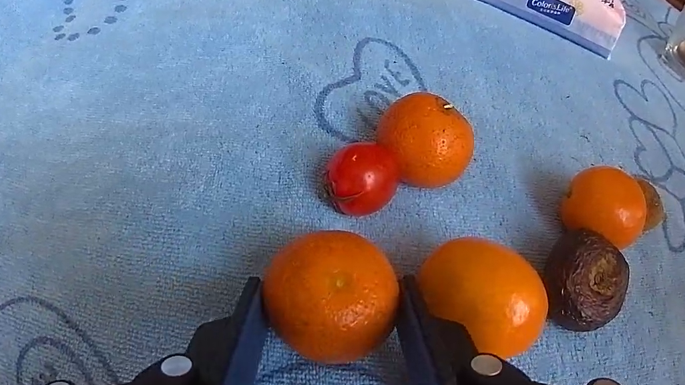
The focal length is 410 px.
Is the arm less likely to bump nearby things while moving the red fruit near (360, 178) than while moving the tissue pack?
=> Yes
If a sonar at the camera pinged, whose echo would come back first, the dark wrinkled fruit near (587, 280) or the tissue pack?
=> The dark wrinkled fruit
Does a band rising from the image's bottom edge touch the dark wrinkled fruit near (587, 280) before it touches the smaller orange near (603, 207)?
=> Yes
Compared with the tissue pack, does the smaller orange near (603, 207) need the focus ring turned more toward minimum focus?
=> Yes
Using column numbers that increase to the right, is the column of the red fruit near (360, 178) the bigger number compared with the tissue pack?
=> No
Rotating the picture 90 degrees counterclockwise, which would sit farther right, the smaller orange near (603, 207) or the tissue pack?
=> The smaller orange
